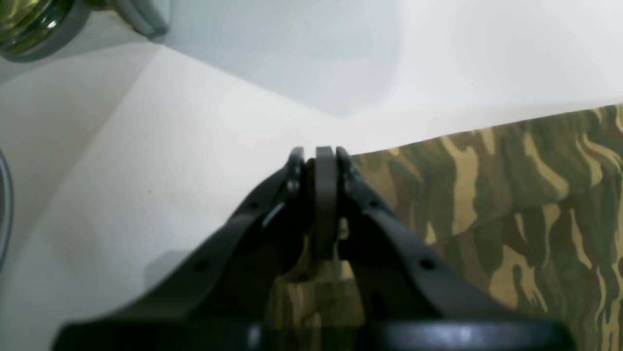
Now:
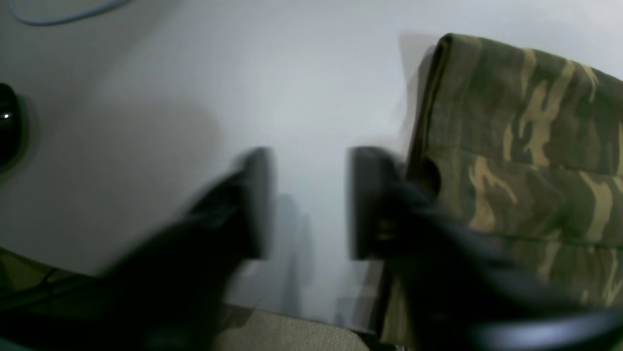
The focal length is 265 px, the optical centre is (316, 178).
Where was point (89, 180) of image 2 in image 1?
out of view
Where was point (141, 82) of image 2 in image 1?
out of view
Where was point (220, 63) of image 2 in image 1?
out of view
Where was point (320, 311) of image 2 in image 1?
out of view
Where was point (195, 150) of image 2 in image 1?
out of view
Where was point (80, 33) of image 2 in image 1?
out of view
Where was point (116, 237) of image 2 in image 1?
out of view
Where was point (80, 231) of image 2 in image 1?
out of view
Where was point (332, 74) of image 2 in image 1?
out of view
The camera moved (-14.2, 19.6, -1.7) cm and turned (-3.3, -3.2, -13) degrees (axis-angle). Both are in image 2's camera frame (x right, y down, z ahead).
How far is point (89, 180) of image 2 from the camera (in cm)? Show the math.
Match in image 1: out of view, so can't triangulate
Depth by eye ≈ 20.1 cm
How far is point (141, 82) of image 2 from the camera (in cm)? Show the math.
Match in image 1: out of view, so can't triangulate
Depth by eye ≈ 20.7 cm
